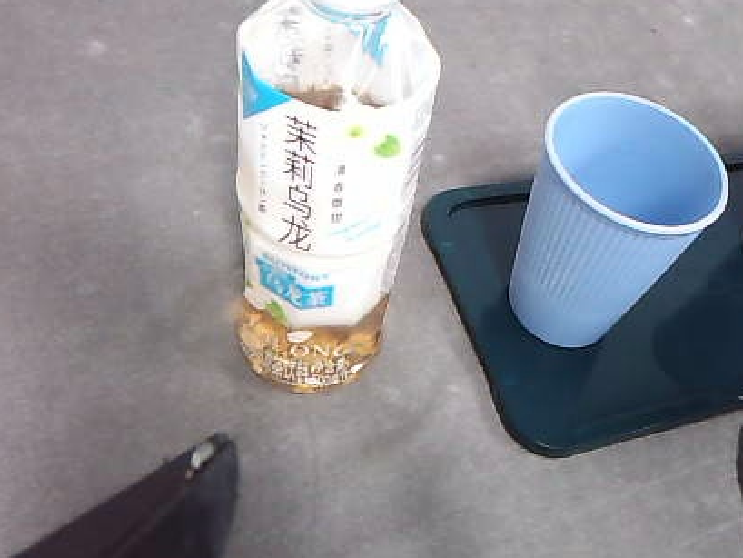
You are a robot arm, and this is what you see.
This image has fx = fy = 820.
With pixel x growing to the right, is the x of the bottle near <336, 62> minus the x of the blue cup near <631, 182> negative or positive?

negative

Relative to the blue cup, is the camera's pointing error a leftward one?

yes

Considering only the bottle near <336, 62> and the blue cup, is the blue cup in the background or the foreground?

the background

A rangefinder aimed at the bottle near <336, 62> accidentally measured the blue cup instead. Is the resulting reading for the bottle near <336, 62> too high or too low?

too high

